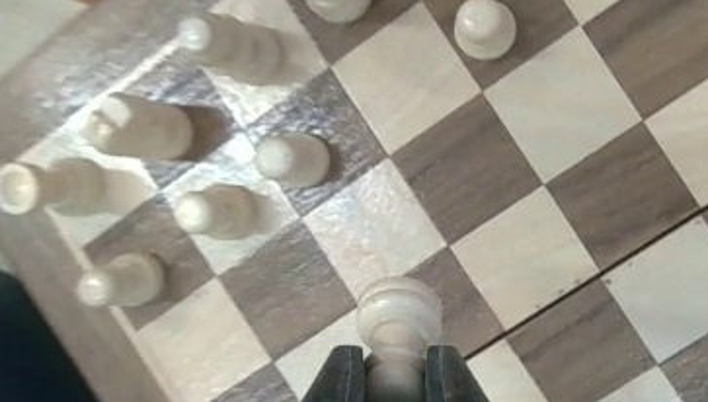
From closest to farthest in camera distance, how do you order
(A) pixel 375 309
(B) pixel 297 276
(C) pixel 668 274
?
(A) pixel 375 309, (C) pixel 668 274, (B) pixel 297 276

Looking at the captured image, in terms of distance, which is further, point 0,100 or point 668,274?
point 0,100

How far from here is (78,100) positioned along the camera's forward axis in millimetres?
254

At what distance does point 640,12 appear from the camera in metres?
0.220

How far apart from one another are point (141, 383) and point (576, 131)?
0.145m

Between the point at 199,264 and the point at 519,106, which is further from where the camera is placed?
the point at 199,264

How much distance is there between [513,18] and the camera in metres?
0.227

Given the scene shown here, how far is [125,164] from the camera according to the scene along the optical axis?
9.94 inches

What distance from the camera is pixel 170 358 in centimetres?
25.1

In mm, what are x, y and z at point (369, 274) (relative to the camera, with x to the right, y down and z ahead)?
(5, 21, 237)

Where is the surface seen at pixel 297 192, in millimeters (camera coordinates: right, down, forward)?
(-16, -2, 242)

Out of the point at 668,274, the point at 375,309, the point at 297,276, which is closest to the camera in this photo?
the point at 375,309

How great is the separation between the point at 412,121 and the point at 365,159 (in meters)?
0.016

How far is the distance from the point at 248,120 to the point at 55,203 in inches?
2.30

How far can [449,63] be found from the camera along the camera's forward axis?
0.231 m

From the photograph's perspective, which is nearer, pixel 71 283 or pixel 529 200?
pixel 529 200

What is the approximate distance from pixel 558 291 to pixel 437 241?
1.41 inches

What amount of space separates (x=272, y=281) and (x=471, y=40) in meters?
0.087

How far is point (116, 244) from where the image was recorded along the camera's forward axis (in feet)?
0.835

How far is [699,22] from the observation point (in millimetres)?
217

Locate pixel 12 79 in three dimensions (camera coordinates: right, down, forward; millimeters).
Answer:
(-100, -35, 259)

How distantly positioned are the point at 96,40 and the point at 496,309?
0.138m

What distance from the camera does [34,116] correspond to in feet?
0.845
